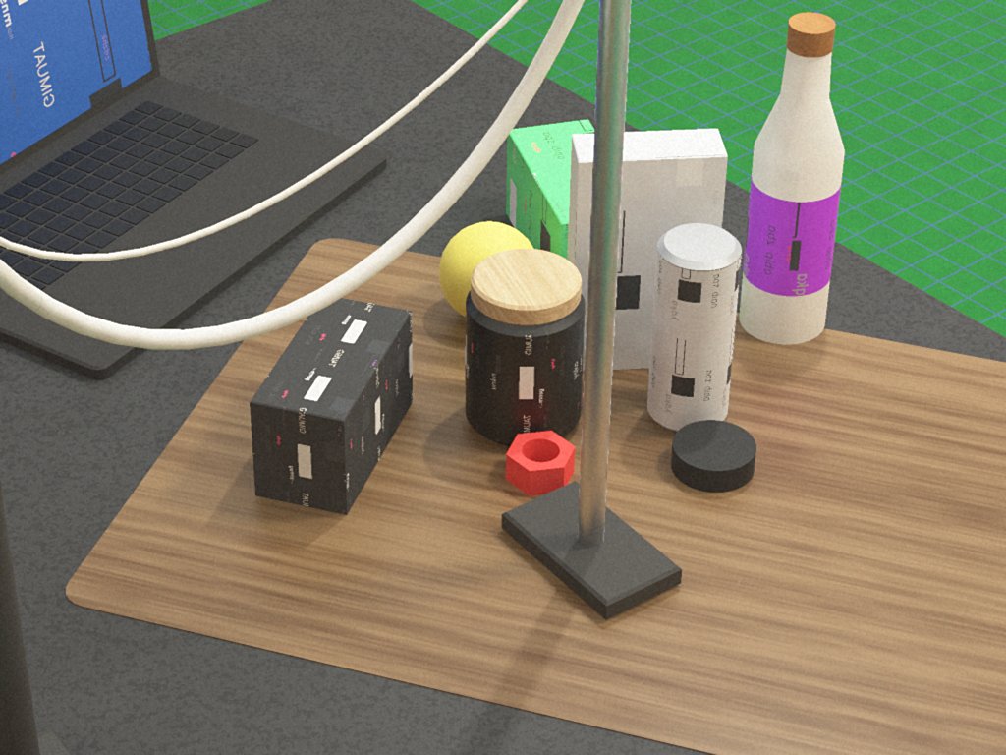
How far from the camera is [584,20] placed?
374.3 centimetres

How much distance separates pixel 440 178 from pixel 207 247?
8.06 inches

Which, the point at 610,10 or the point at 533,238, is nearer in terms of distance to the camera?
the point at 610,10

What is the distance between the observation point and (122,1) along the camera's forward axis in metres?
1.82

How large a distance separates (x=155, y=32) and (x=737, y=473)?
241.3cm

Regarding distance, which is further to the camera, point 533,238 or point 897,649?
point 533,238

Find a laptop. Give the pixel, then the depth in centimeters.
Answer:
(137, 178), 174.4 centimeters

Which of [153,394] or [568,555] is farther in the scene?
[153,394]

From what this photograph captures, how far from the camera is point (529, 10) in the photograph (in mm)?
3768

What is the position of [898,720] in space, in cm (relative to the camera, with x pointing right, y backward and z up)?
(22.2, -130.0, -19.2)

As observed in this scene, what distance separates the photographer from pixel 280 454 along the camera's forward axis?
4.687 feet

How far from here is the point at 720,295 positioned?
145.0cm

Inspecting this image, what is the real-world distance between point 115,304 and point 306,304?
47.8 centimetres

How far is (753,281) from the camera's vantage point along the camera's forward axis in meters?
1.58

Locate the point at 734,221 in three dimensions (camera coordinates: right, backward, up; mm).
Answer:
(173, -1730, 116)

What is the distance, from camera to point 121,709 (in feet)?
4.27

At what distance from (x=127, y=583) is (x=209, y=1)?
8.256ft

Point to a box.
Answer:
(332, 405)

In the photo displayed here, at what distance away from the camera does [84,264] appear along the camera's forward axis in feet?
5.41
